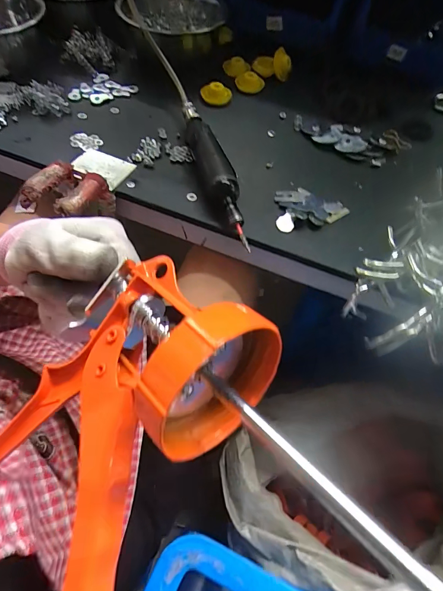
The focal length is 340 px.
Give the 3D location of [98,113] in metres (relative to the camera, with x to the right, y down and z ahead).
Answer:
(-0.190, -0.281, 0.531)

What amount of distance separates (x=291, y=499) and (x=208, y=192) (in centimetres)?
60.1

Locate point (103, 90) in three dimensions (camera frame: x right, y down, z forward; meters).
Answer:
(-0.193, -0.334, 0.559)

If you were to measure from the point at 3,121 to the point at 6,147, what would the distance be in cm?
6.4

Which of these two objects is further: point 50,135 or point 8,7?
point 8,7

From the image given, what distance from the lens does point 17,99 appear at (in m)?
0.513

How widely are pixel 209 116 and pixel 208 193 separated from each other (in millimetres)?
187

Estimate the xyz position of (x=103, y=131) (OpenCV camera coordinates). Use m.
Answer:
(-0.180, -0.248, 0.520)

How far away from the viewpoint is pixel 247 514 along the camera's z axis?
0.504 m

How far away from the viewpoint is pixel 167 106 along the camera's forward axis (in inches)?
21.20

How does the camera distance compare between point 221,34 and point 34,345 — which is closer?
point 34,345

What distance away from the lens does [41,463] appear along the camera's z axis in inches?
10.40

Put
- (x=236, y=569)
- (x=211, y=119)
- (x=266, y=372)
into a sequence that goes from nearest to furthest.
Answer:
1. (x=266, y=372)
2. (x=236, y=569)
3. (x=211, y=119)

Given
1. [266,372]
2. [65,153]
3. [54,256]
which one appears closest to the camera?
[266,372]

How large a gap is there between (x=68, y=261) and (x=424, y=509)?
0.733 meters

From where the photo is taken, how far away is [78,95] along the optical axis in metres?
0.529

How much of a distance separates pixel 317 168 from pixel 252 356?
1.294 feet

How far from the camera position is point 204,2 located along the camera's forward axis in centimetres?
54.0

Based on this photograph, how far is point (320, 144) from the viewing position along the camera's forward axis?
1.633 ft

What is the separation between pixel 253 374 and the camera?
0.530 feet

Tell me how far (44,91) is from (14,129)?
0.255ft

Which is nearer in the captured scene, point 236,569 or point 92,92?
point 236,569

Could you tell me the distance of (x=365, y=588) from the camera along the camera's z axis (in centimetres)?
42.9
